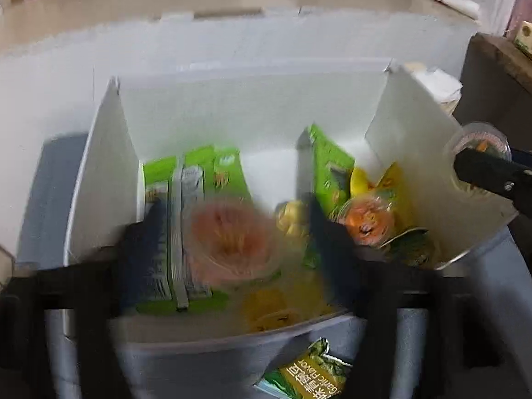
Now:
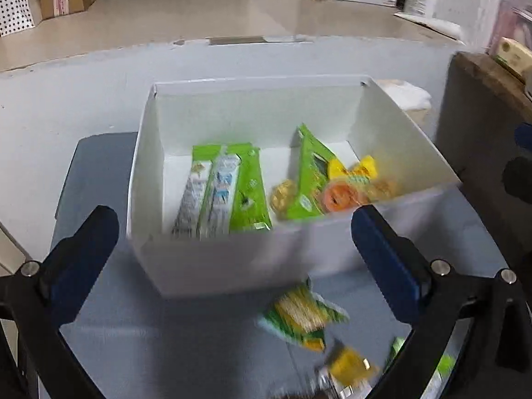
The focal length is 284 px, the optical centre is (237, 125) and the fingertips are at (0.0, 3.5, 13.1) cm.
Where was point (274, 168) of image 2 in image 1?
[279, 178]
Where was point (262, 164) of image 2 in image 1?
[260, 172]
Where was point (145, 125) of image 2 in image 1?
[98, 130]
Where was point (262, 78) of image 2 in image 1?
[260, 64]
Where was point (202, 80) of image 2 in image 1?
[179, 70]
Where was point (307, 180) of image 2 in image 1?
[323, 204]
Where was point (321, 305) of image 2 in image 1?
[339, 371]
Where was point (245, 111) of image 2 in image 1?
[236, 104]
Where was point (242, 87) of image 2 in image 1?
[233, 76]
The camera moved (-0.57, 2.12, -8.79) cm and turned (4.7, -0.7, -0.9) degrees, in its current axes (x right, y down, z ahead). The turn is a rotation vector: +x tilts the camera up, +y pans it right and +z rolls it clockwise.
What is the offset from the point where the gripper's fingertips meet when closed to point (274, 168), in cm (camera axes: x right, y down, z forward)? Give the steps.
In image 1: (279, 178)
Lens distortion: small
Corrected for the turn = (279, 178) rotated by (-4.7, 0.7, 0.9) degrees = (282, 203)
Shift in y = 203 − 168 = 35 px
Pixels from centre = 203 − 125 = 78 px
Depth = (focal length × move down − pixels from centre × move ahead) / shift = (284 × 2.12 − 78 × (-8.79)) / 35 = (602.08 − (-685.62)) / 35 = 1287.7 / 35 = 36.8 cm
Right of the camera = (x − centre x) × depth / focal length = (274 − 237) × 36.8 / 284 = 4.8 cm
Down from the camera = (y − centre y) × depth / focal length = (168 − 125) × 36.8 / 284 = 5.6 cm
From the fingertips = (right, down, depth) − fingertips = (4.8, 5.6, 36.8) − (0.0, 3.5, 13.1) = (4.8, 2.1, 23.7) cm
If I closed now, would that point be between the fingertips? no
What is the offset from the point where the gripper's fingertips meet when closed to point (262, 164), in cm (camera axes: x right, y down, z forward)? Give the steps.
In image 1: (260, 172)
Lens distortion: small
Corrected for the turn = (260, 172) rotated by (-4.7, 0.7, 0.9) degrees = (263, 197)
Shift in y = 197 − 164 = 33 px
Pixels from centre = 197 − 125 = 72 px
Depth = (focal length × move down − pixels from centre × move ahead) / shift = (284 × 2.12 − 72 × (-8.79)) / 33 = (602.08 − (-632.88)) / 33 = 1234.96 / 33 = 37.4 cm
Right of the camera = (x − centre x) × depth / focal length = (262 − 237) × 37.4 / 284 = 3.3 cm
Down from the camera = (y − centre y) × depth / focal length = (164 − 125) × 37.4 / 284 = 5.1 cm
From the fingertips = (right, down, depth) − fingertips = (3.3, 5.1, 37.4) − (0.0, 3.5, 13.1) = (3.3, 1.6, 24.3) cm
If I closed now, would that point be between the fingertips? no
